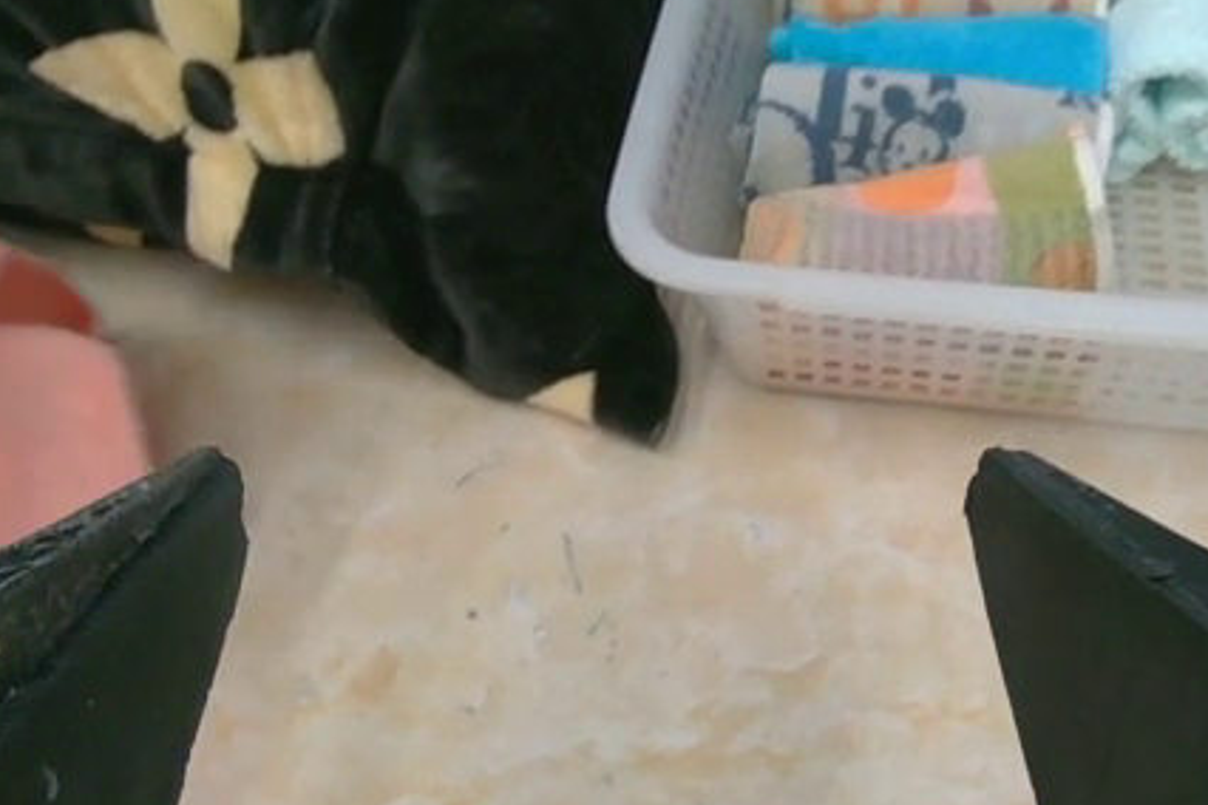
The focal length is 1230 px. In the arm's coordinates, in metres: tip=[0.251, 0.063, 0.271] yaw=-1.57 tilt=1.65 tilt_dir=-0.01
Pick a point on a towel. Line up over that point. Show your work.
Towel: pixel (1192, 24)
Spot straight below the gripper: below the picture
Error right in the picture ≈ 0.208 m
Error up in the picture ≈ 0.324 m
Picture right, in the arm's axes = (cos(yaw), sin(yaw)) = (cos(-1.57), sin(-1.57)) = (0.001, -1.000)
Picture up, in the arm's axes = (-sin(yaw), cos(yaw)) = (1.000, 0.001)
Move = error right × picture right + error up × picture up = 0.208 × (0.001, -1.000) + 0.324 × (1.000, 0.001) = (0.324, -0.208) m
Goal = tip + move = (0.251, 0.063) + (0.324, -0.208) = (0.575, -0.145) m
Distance to move = √(0.324² + (-0.208)²) = 0.385 m
Lined up before the move (within 0.02 m)? 0.385 ≥ 0.02, so no
